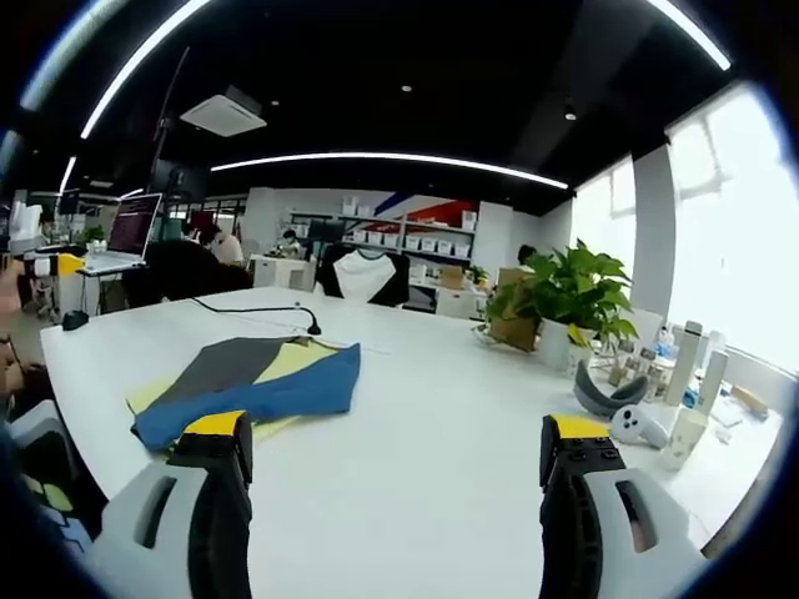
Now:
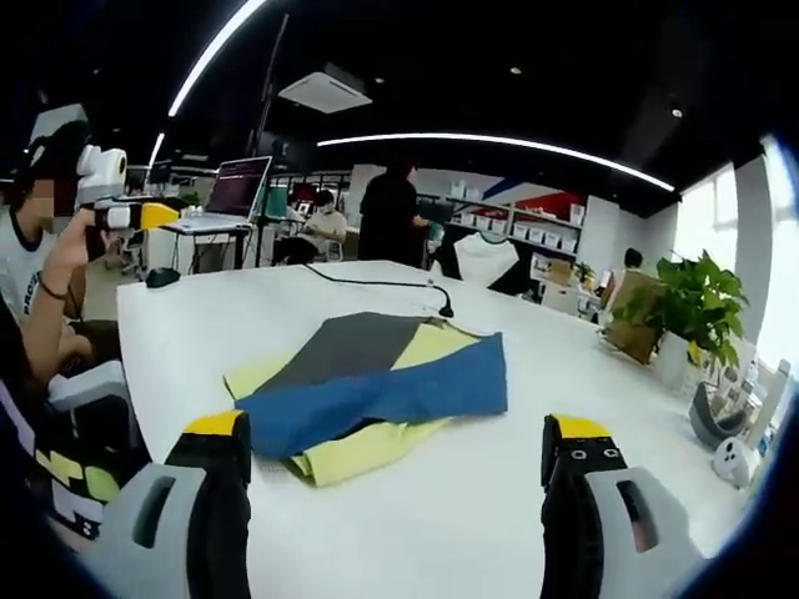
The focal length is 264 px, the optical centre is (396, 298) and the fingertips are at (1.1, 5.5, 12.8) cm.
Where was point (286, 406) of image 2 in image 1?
[167, 418]
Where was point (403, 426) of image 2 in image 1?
[254, 427]
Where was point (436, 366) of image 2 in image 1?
[292, 377]
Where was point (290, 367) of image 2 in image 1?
[174, 387]
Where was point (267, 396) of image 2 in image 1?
[156, 410]
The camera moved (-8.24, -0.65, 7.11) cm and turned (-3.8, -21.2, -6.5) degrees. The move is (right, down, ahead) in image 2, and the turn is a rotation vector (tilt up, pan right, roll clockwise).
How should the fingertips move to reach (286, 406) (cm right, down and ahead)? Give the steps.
Match in image 1: (167, 418)
Lens distortion: too large to triangulate
Depth ≈ 21.0 cm
Right of the camera ≈ -10.0 cm
Down from the camera ≈ 9.9 cm
From the fingertips = (right, down, depth) - fingertips = (-10.0, 9.9, 21.0) - (1.1, 5.5, 12.8) = (-11.1, 4.4, 8.2) cm
Between the fingers? no
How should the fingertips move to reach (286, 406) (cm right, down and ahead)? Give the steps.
Match in image 1: (167, 418)
Lens distortion: too large to triangulate
Depth ≈ 21.2 cm
Right of the camera ≈ -10.0 cm
Down from the camera ≈ 9.9 cm
From the fingertips = (right, down, depth) - fingertips = (-10.0, 9.9, 21.2) - (1.1, 5.5, 12.8) = (-11.1, 4.4, 8.4) cm
Between the fingers? no
